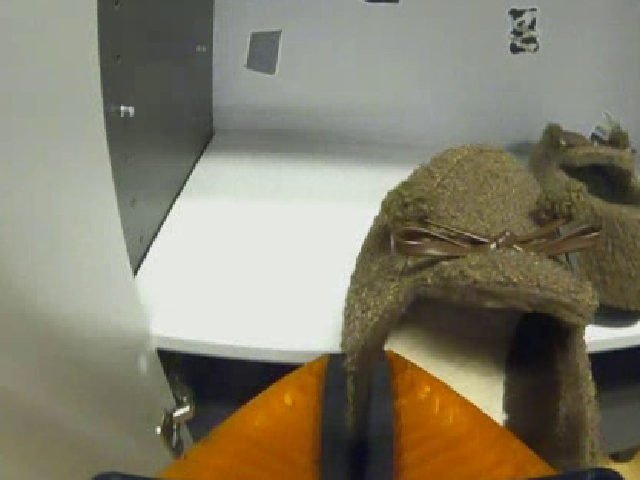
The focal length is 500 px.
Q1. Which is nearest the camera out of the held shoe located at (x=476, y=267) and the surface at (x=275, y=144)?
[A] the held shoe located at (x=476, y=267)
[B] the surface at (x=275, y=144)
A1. [A] the held shoe located at (x=476, y=267)

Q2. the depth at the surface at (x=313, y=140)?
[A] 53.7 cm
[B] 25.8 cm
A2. [A] 53.7 cm

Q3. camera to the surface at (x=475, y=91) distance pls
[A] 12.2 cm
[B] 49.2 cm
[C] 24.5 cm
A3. [B] 49.2 cm

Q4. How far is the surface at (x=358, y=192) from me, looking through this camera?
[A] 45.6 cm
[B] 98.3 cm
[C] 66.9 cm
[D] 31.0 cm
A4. [A] 45.6 cm

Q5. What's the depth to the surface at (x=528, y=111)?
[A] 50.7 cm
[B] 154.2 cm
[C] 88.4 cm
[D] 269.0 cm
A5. [A] 50.7 cm

